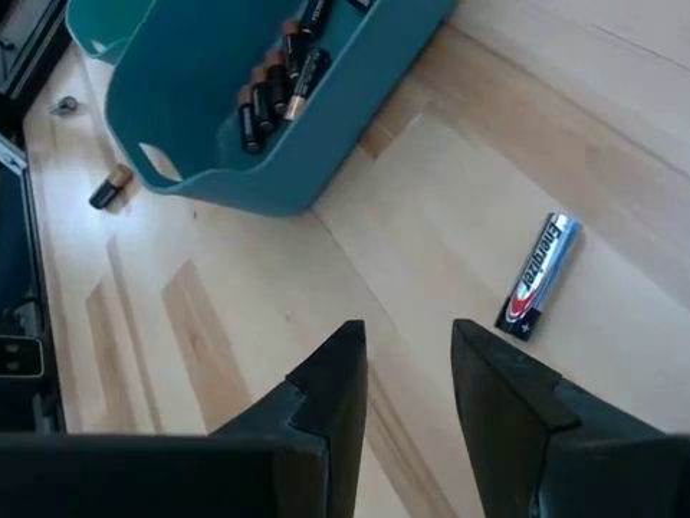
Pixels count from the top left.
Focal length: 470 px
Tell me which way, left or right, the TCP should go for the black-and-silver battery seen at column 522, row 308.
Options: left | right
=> right
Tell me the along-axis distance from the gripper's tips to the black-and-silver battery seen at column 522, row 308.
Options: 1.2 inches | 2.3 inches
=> 2.3 inches
